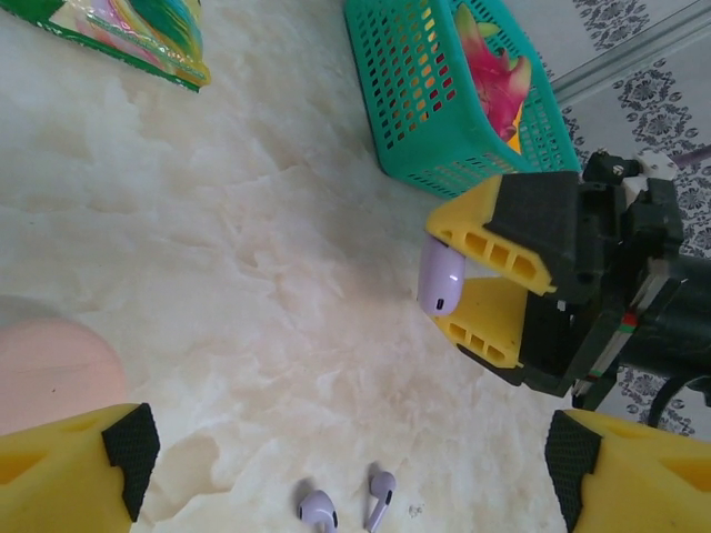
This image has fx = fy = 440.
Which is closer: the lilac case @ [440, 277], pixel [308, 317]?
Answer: lilac case @ [440, 277]
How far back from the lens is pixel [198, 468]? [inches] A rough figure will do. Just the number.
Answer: 7
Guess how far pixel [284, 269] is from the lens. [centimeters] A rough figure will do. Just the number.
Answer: 26
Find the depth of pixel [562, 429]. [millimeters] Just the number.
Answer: 83
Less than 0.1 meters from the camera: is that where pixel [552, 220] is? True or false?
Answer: false
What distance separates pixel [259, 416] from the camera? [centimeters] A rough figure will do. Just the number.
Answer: 21
